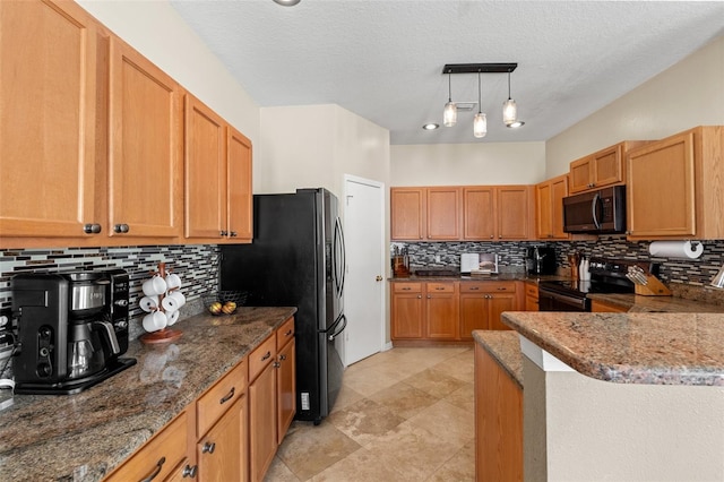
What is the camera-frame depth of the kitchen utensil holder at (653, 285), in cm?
248.6
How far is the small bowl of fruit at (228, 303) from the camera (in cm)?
207.6
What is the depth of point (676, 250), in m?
2.254
